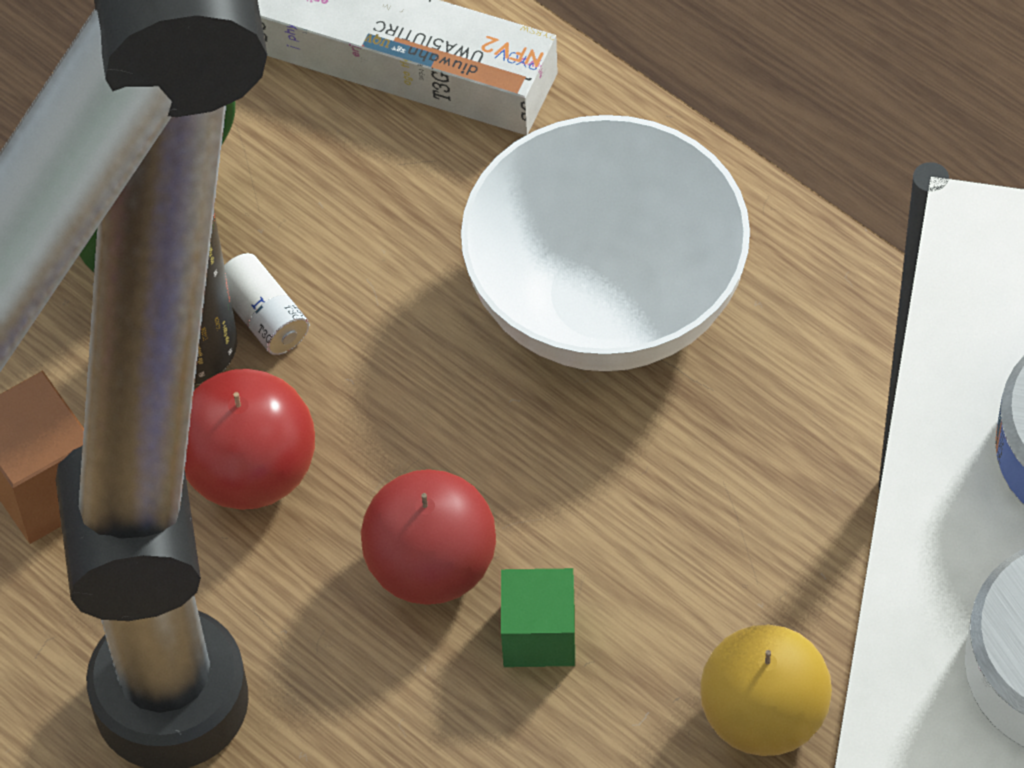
Question: Estimate how far from the lens the battery at 264,305 is. Answer in meters. Number only.
Answer: 1.80

Question: How far from the camera would you say the bowl at 605,241 is in meters? Number only.
Answer: 1.84

Question: Along the viewing direction, how far away is the surface at 990,759 in meters? Number only.
Answer: 1.38

Question: The block at 538,617 is how far from the camera in meters? Number only.
Answer: 1.69

Question: the depth at the surface at 672,194 in meters? Number only.
Answer: 1.83

Question: Checking: how far is the bowl at 605,241 from the block at 538,617 in meters? Number only.
Answer: 0.24

Question: Between the surface at 308,297 and the surface at 58,262, what's closest to the camera?
Answer: surface at 58,262

